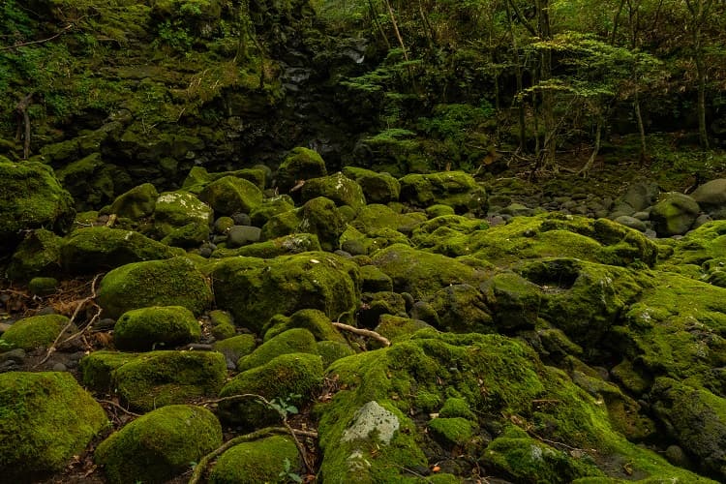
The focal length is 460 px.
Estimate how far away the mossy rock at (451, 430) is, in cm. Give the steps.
Edges: (429, 431), (474, 432)
True span ≈ 24.0 cm
Span in the image = sqrt((474 - 429)^2 + (432 - 431)^2) = 45 px
Distance from the camera = focal length * true span / span in the image = 460 * 24.0 / 45 = 245.3 cm
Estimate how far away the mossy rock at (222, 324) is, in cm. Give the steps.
Edges: (217, 309), (225, 338)
True span ≈ 31.7 cm
Span in the image = sqrt((225 - 217)^2 + (338 - 309)^2) = 30 px
Distance from the camera = focal length * true span / span in the image = 460 * 31.7 / 30 = 486.1 cm
